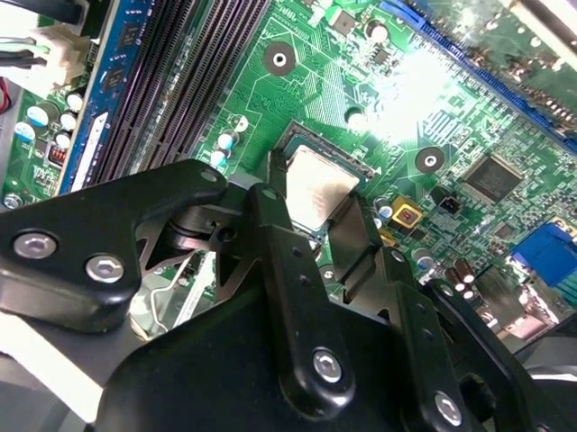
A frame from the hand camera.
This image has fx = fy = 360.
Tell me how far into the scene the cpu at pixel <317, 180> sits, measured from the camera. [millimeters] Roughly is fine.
About 153 mm.
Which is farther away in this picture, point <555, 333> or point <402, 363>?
Point <555, 333>.
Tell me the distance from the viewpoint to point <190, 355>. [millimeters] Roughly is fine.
About 60 mm.
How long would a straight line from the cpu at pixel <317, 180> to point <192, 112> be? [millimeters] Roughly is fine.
About 58 mm.
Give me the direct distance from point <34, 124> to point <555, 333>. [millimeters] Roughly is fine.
About 214 mm.
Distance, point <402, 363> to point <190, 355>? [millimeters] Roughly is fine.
About 47 mm.
